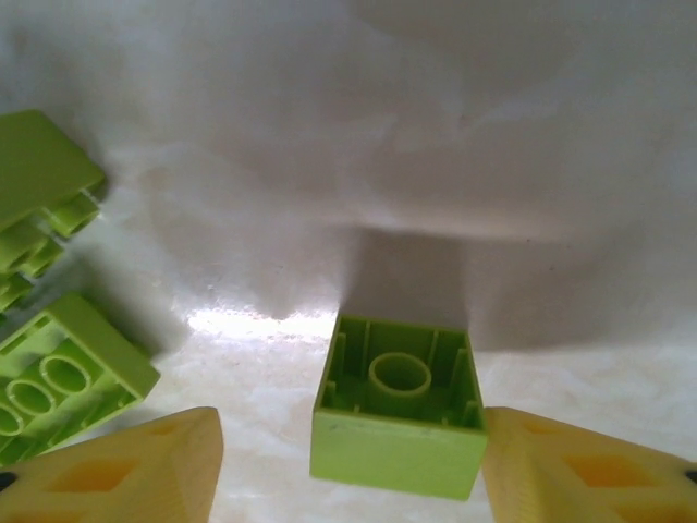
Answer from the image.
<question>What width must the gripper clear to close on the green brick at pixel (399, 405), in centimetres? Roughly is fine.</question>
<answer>About 3 centimetres</answer>
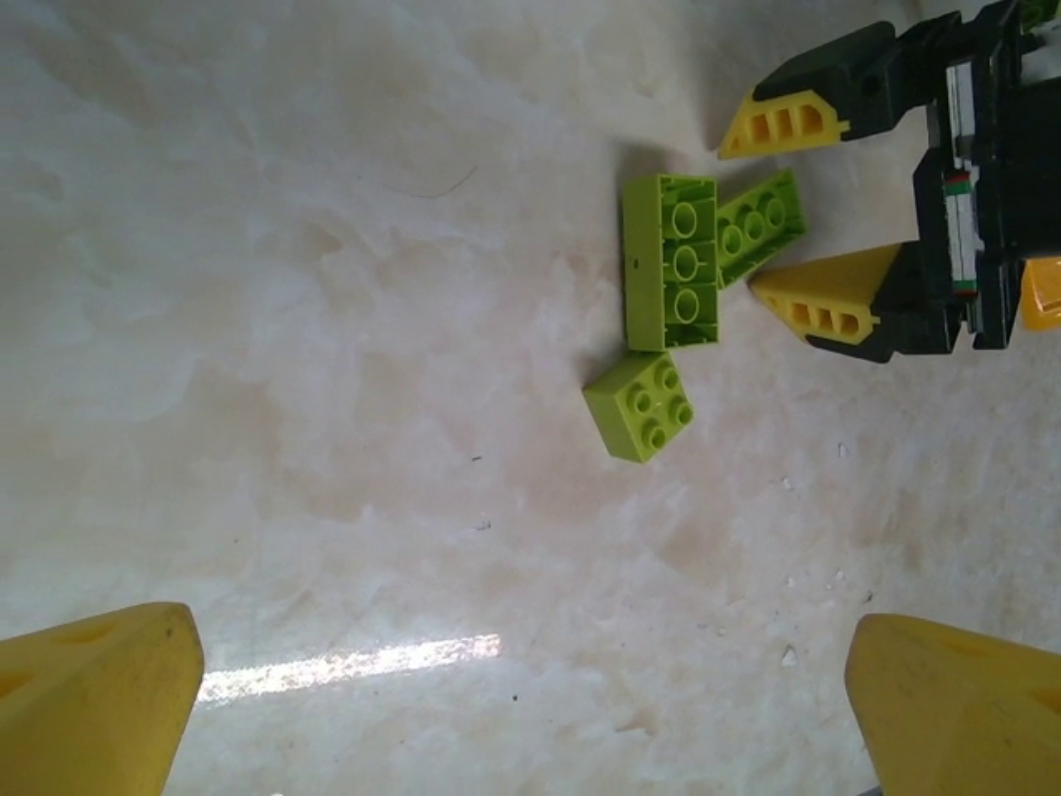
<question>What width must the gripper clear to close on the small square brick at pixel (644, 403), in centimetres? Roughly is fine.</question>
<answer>About 4 centimetres</answer>
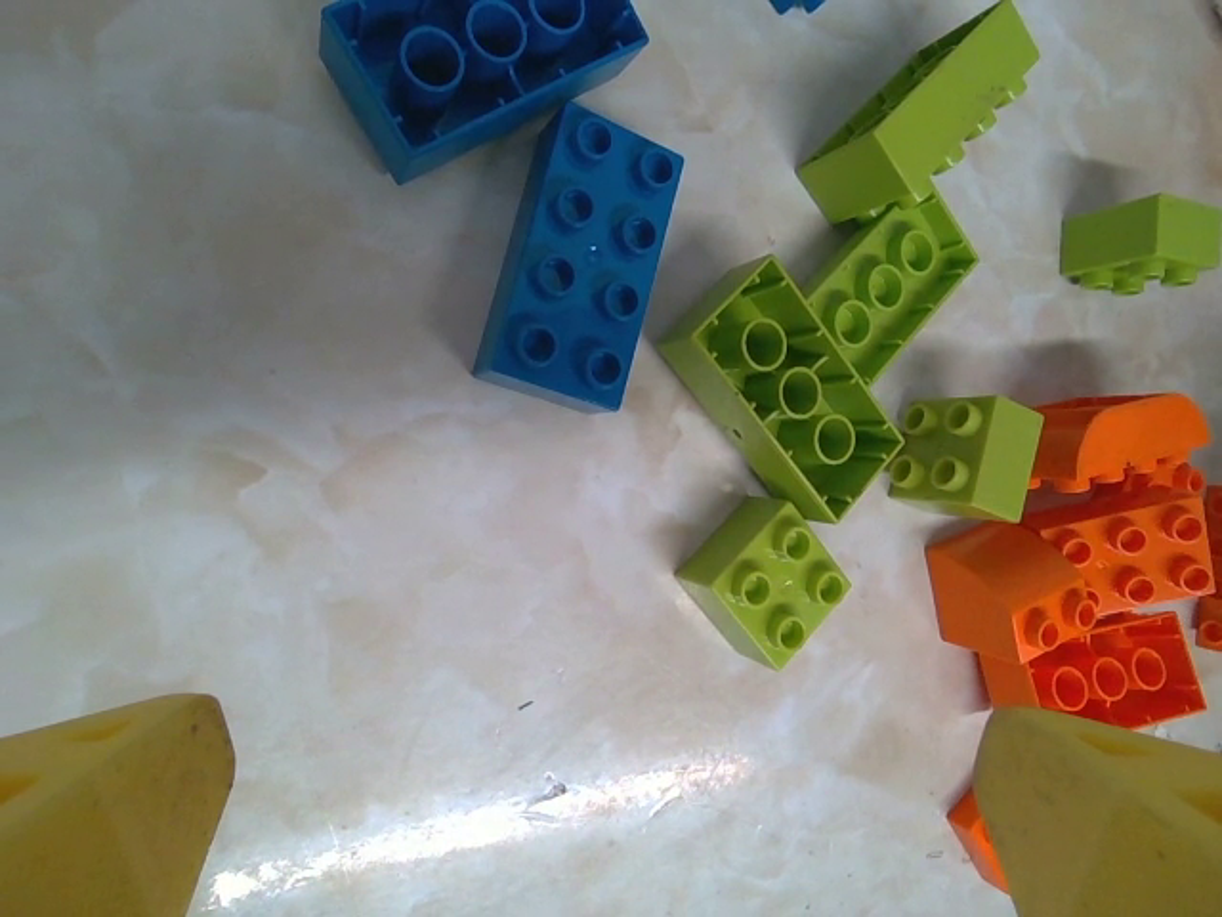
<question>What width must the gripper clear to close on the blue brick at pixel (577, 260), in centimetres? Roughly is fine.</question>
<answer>About 3 centimetres</answer>
